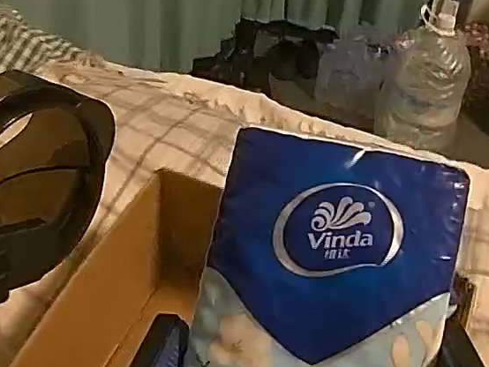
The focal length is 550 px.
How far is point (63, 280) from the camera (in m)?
0.373
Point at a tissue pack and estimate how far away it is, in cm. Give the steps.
Pixel: (331, 262)
Edge pixels: (200, 282), (440, 336)
Apparent size = √((440 - 200)² + (336 - 282)²) = 246 px
Actual size ≈ 5.1 cm
Distance = focal length · actual size / apparent size = 550 · 5.1 / 246 = 11.4 cm
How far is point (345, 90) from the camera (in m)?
1.957
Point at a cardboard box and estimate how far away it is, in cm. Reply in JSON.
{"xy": [144, 265], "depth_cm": 38.4}
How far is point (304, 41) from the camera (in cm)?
229.0
